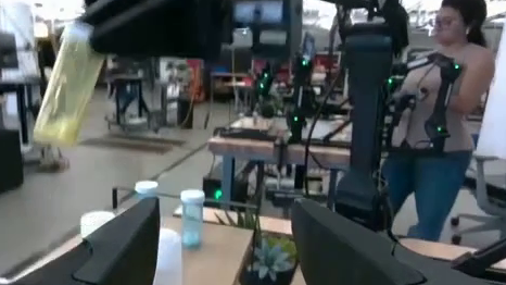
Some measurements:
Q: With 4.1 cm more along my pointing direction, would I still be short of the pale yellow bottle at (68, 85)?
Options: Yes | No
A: Yes
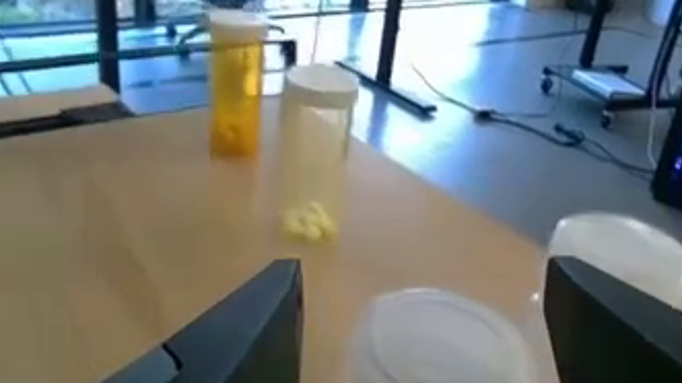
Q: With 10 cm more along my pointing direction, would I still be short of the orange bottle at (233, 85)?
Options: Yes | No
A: Yes
